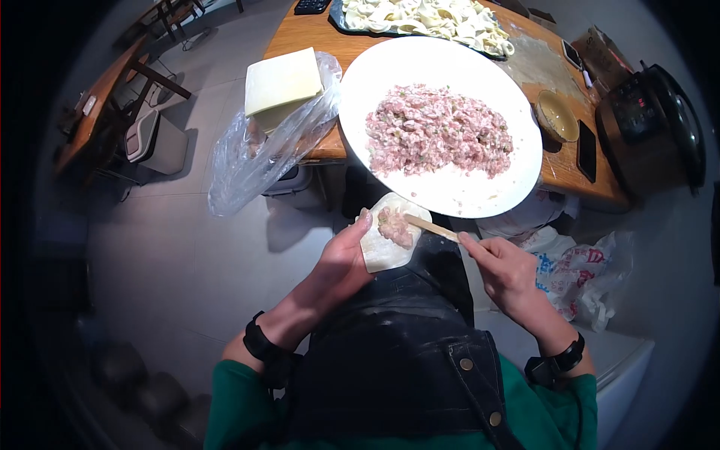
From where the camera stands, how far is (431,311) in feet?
1.09

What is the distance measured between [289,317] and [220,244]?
1.00 m

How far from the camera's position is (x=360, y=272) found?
27.5 centimetres

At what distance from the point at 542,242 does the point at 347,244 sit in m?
0.88

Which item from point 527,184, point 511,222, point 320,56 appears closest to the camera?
point 320,56

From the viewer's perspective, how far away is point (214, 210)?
0.933ft

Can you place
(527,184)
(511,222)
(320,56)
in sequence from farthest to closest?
(511,222) → (527,184) → (320,56)

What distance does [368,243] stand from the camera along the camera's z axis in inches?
10.97

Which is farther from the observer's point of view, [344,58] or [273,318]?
[344,58]

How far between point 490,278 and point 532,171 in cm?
21.0

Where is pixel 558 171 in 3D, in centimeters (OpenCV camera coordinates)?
(36.0, -12.7, 35.0)

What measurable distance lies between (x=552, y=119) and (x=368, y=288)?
20.03 inches

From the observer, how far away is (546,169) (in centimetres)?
34.9

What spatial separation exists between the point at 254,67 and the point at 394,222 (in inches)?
11.38

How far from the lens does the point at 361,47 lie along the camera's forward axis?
1.083ft

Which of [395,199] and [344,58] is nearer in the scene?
[395,199]

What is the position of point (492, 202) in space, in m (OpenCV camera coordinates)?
(0.163, -0.046, 0.304)

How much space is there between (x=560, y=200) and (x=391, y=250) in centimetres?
81.1

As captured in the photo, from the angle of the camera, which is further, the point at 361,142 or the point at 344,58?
the point at 344,58

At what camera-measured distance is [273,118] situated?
0.25m

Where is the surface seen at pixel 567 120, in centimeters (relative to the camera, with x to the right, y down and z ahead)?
(38.5, -23.3, 31.1)

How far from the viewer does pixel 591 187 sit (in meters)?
0.36

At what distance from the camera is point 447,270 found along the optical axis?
0.41 metres
